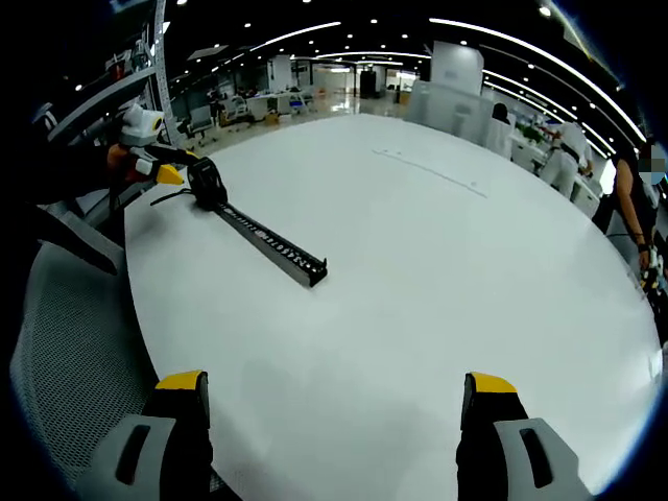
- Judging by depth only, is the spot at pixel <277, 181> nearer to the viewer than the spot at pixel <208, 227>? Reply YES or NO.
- NO
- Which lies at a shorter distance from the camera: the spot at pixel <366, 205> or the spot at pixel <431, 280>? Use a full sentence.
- Looking at the spot at pixel <366, 205> and the spot at pixel <431, 280>, what sits nearer the lens is the spot at pixel <431, 280>.
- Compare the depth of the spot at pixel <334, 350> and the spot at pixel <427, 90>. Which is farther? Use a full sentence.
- Ranking the spot at pixel <334, 350> and the spot at pixel <427, 90> by depth, the farther comes out as the spot at pixel <427, 90>.
